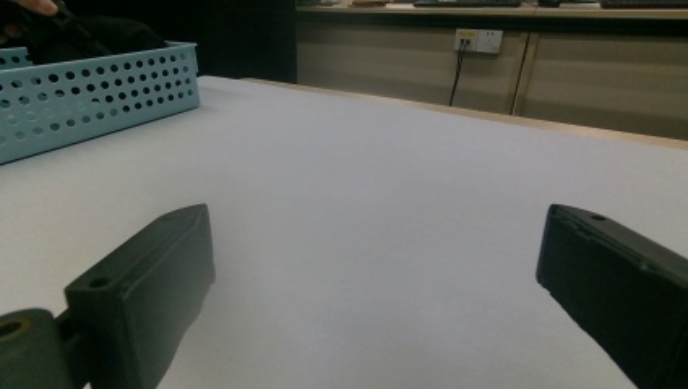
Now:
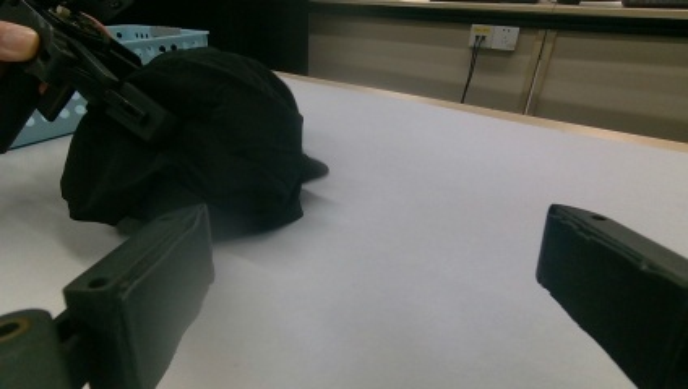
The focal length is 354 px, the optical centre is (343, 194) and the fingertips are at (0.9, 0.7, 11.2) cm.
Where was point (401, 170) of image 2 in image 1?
[391, 172]
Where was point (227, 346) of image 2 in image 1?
[226, 343]
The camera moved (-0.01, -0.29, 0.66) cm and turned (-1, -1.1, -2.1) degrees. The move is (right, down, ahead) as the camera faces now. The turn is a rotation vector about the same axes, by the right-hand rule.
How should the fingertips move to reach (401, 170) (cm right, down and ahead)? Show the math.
Match in image 1: (391, 172)
Lens distortion: small
Corrected for the turn = (391, 172) rotated by (1, 1.1, 2.1) degrees = (399, 168)
Disparity in x = 399 − 401 = -2 px, too small to triangulate
Estimated depth ≈ 30.3 cm
Right of the camera = (x − centre x) × depth / focal length = (401 − 343) × 30.3 / 354 = 5.0 cm
Down from the camera = (y − centre y) × depth / focal length = (170 − 194) × 30.3 / 354 = -2.1 cm
Offset = (right, down, depth) − fingertips = (5.0, -2.1, 30.3) − (0.9, 0.7, 11.2) = (4.1, -2.8, 19.1) cm
If I closed now, would that point be between the fingertips? no
